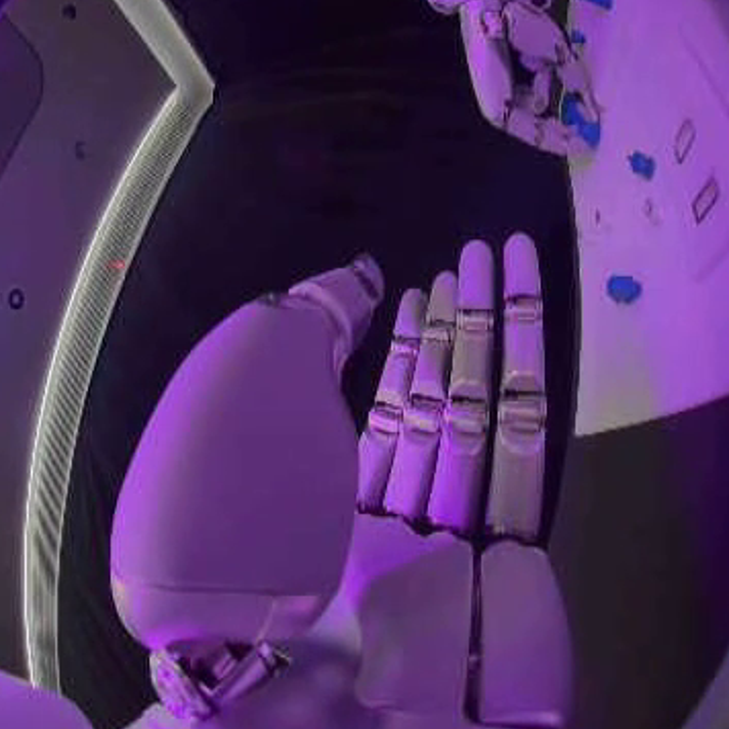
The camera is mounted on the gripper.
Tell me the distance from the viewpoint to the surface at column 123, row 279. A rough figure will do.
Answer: 82 centimeters.
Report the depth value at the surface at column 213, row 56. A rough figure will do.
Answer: 87 centimeters.
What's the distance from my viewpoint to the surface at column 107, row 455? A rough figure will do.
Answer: 67 centimeters.
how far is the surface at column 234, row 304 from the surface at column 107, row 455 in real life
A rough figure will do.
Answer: 64 centimeters.
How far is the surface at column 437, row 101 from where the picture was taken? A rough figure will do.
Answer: 65 centimeters.
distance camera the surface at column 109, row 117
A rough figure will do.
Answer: 66 centimeters.
